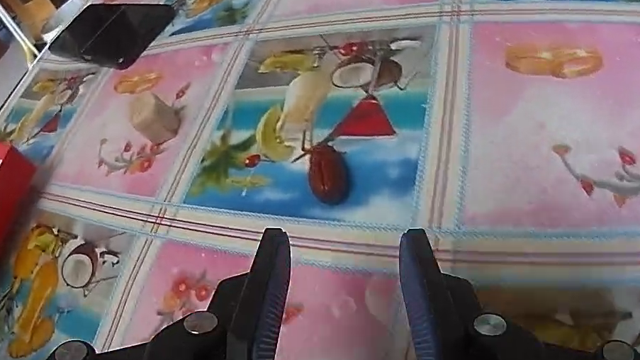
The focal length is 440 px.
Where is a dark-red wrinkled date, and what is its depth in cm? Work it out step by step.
Pixel: (327, 176)
Endpoints: (321, 142), (335, 205)
Apparent size = sqrt((335 - 321)^2 + (205 - 142)^2) = 65 px
Real size: about 3.1 cm
Depth = focal length * real size / apparent size = 440 * 3.1 / 65 = 21.0 cm
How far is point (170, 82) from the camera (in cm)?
30.0
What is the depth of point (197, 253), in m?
0.20
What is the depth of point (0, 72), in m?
2.66
